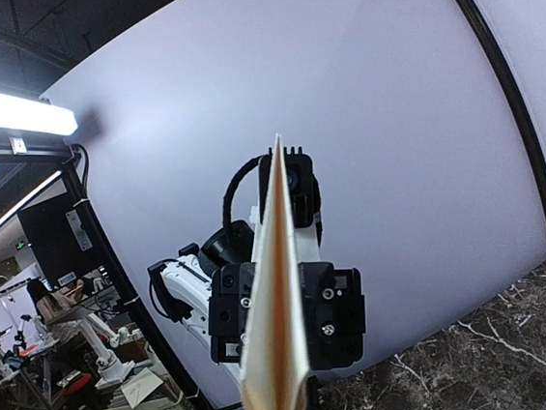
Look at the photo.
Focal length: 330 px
Query: Does the point at (301, 61) lie farther from the camera than the point at (84, 2)? Yes or no?
Result: no
Query: Can you tell how far the point at (4, 181) is from the camera? Give it in cm.
Result: 362
Query: How far back from the lens is the point at (163, 198)? Give it in cm.
Result: 68
Query: From this vantage point, how far off is the point at (409, 57)? Give it in cm.
Result: 63
Query: Check whether the distance from the camera to the point at (514, 73) exceeds 100 cm. Yes or no?
Result: no
Query: What's the camera's distance to the point at (416, 70)? Give it in cm.
Result: 64
Query: Taking depth into account, what's the distance between the point at (416, 70) and the point at (514, 73)? Give it in cm.
Result: 26
